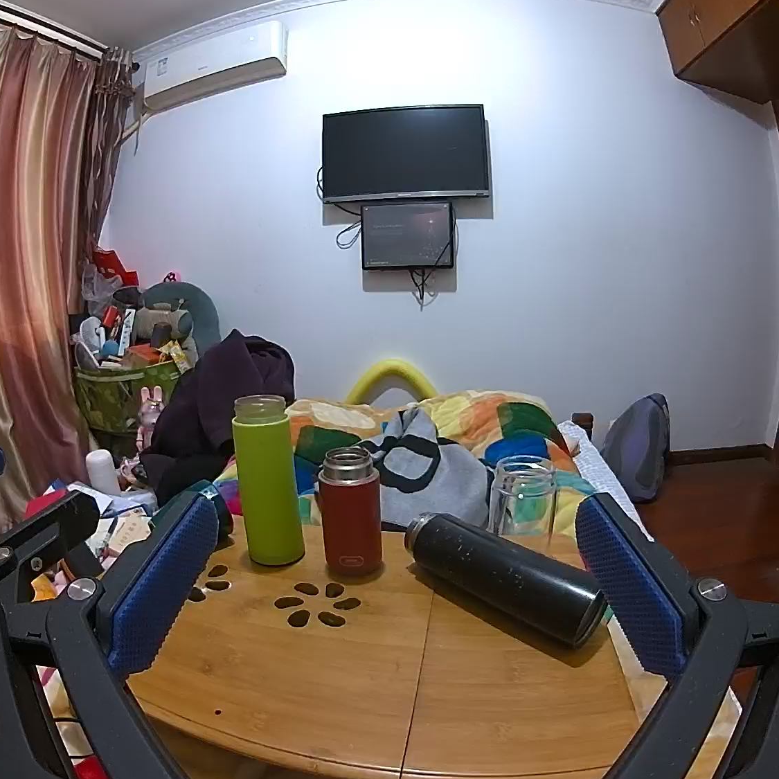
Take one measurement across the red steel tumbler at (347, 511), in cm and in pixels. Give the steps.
Real size ≈ 5.8 cm
Edge pixels: (320, 512), (379, 510)
Apparent size = √((379 − 320)² + (512 − 510)²) = 59 px
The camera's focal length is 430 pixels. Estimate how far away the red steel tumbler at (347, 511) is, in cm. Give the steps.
Distance = focal length × real size / apparent size = 430 × 5.8 / 59 = 42.3 cm
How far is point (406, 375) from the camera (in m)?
1.946
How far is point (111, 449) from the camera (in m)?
1.775
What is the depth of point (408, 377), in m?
1.947
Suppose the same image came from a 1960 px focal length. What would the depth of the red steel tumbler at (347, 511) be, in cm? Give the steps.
Distance = focal length × real size / apparent size = 1960 × 5.8 / 59 = 192.7 cm
